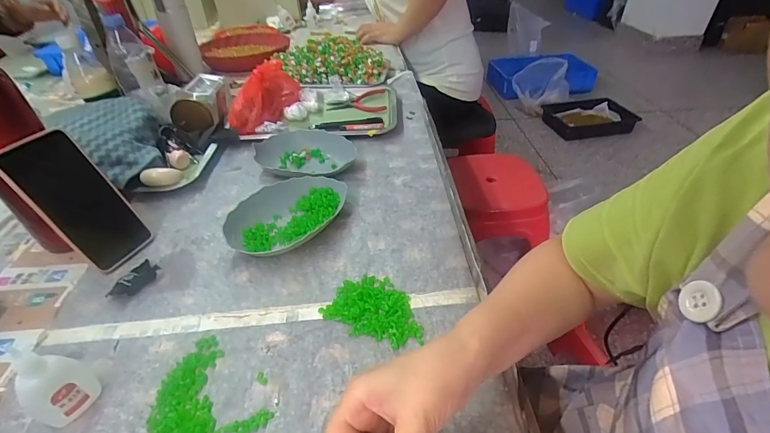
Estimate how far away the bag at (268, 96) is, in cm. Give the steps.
Edge pixels: (287, 73), (235, 130)
Actual span across the line of sight: about 14.8 cm
Span in the image = sqrt((287 - 235)^2 + (130 - 73)^2) = 77 px
Focal length: about 380 px
Distance = focal length * actual span / span in the image = 380 * 14.8 / 77 = 73.0 cm
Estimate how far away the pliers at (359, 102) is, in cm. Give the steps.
Edge pixels: (326, 104), (388, 104)
Actual span across the line of sight: about 12.8 cm
Span in the image = 388 - 326 = 62 px
Distance = focal length * actual span / span in the image = 380 * 12.8 / 62 = 78.5 cm
